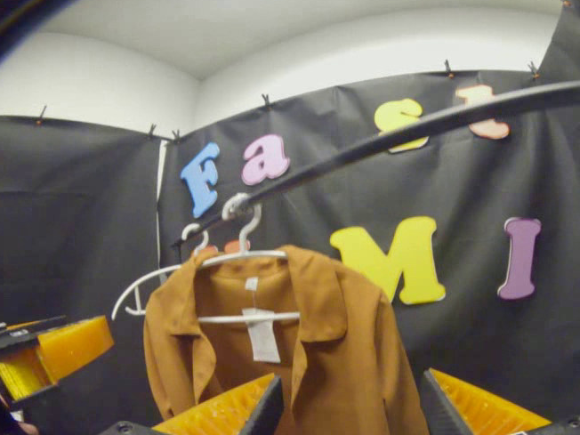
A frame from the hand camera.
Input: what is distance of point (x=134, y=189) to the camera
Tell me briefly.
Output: Looks like 108.9 cm.
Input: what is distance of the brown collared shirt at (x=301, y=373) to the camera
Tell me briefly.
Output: Looks like 29.2 cm.
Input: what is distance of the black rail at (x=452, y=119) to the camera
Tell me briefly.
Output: Looks like 17.0 cm.
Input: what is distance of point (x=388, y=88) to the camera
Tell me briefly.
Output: Looks like 101.0 cm.
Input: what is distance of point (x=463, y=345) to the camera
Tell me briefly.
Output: Looks like 69.8 cm.
